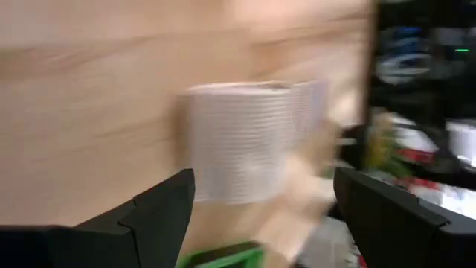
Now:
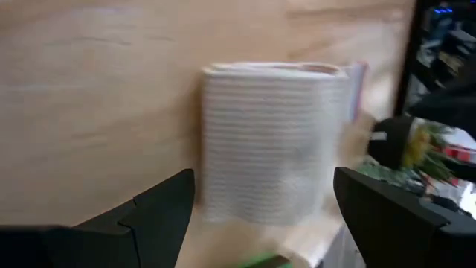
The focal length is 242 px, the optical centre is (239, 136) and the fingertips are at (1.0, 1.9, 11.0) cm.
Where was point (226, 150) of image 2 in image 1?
[205, 148]
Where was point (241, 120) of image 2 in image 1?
[216, 126]
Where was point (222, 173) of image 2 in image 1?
[202, 165]
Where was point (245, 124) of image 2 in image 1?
[219, 129]
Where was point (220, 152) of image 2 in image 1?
[201, 150]
